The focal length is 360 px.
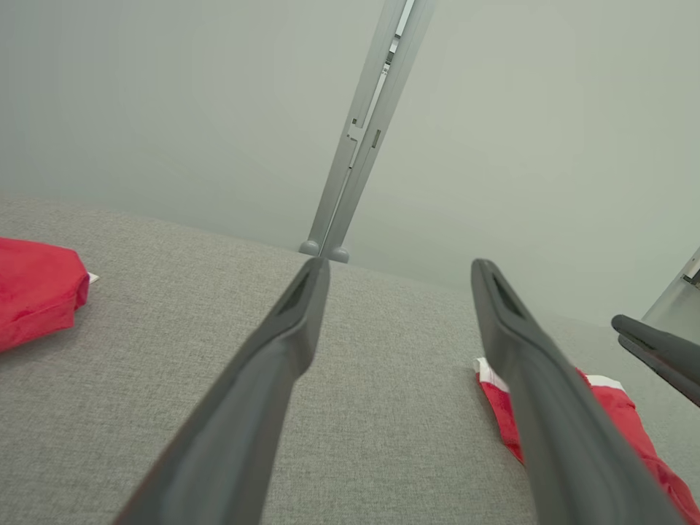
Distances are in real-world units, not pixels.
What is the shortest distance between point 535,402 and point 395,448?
20.3cm

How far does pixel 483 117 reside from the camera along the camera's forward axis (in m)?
0.656

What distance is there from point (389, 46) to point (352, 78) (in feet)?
0.269

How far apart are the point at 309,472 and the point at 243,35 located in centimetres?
61.5

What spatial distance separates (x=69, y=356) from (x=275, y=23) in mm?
550

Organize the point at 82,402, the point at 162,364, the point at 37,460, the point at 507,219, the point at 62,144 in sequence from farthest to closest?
1. the point at 507,219
2. the point at 62,144
3. the point at 162,364
4. the point at 82,402
5. the point at 37,460

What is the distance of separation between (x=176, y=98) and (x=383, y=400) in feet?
1.944

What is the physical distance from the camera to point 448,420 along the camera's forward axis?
0.903 feet

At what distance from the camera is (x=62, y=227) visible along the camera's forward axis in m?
0.340

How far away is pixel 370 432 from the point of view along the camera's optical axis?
247mm

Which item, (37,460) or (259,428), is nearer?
(259,428)

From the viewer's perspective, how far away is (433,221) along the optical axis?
758mm

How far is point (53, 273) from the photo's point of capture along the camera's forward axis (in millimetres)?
239

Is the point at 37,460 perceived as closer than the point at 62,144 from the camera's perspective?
Yes

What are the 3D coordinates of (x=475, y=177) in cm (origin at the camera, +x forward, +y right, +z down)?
(71.5, 26.0, -17.7)

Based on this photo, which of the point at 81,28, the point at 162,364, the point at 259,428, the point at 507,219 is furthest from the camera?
the point at 507,219

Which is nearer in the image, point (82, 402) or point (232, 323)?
point (82, 402)

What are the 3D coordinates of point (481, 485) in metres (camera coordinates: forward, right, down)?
(0.236, 0.089, 0.153)

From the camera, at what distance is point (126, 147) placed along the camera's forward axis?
63.8cm

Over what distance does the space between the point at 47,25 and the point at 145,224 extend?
419 mm

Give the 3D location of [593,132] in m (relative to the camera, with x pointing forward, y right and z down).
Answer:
(0.687, 0.510, -0.274)

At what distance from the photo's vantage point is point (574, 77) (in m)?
0.631

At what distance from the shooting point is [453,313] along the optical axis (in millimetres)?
430
